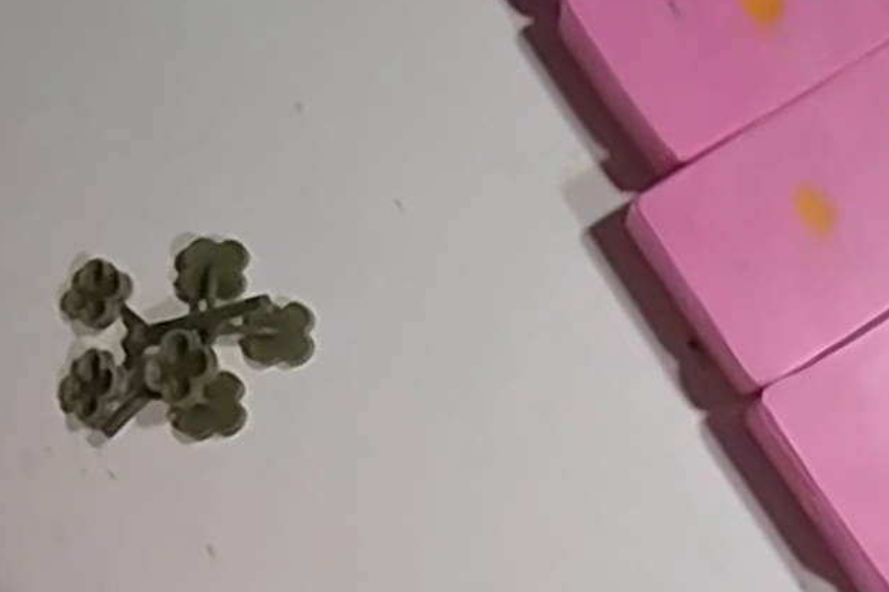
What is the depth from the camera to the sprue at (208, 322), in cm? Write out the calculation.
Opposite edges: (60, 313), (313, 313)
Physical size across the view ≈ 5.1 cm
Size in pixels = 313 - 60 = 253 px
Focal length ≈ 1100 px
Depth = focal length × physical size / size in pixels = 1100 × 5.1 / 253 = 22.2 cm
